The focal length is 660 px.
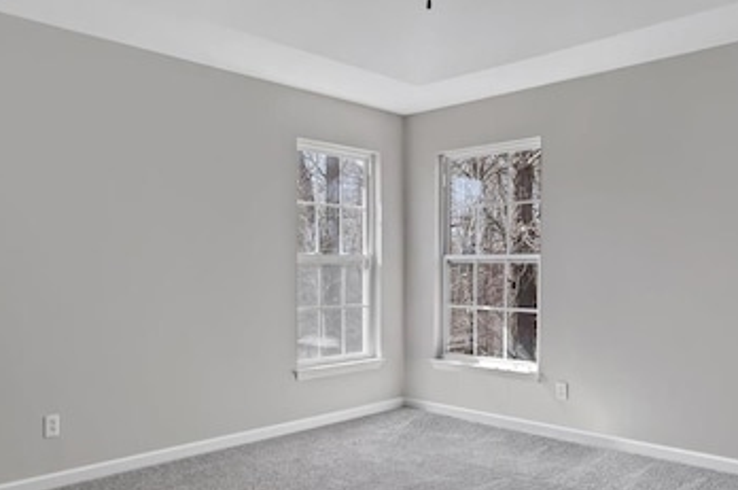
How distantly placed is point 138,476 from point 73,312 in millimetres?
982

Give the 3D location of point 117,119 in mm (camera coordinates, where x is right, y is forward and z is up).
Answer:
(-1436, 3676, 713)

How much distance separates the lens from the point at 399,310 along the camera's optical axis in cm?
546

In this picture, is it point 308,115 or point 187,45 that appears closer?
point 187,45

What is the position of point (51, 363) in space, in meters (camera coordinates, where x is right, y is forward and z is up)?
(-1.68, 3.38, -0.63)

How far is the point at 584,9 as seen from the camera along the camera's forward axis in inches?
145

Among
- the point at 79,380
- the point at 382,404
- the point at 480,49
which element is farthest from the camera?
the point at 382,404

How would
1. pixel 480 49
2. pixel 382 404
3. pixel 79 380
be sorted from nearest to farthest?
1. pixel 79 380
2. pixel 480 49
3. pixel 382 404

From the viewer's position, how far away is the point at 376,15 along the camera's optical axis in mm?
3970

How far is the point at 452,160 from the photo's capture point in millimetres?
5345

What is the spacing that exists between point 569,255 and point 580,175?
54 cm

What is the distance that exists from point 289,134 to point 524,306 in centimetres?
209

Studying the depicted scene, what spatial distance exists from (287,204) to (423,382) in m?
1.87

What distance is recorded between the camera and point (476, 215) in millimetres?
5217

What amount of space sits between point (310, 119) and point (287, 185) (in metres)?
0.54

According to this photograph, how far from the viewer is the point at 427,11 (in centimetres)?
412

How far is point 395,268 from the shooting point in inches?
213

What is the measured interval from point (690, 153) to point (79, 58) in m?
3.55

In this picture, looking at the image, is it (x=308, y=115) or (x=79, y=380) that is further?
(x=308, y=115)

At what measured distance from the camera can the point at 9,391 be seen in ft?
10.6

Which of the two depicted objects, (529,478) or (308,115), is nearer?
(529,478)

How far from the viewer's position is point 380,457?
13.4 ft

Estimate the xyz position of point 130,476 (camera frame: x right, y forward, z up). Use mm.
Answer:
(-1332, 3594, -1286)
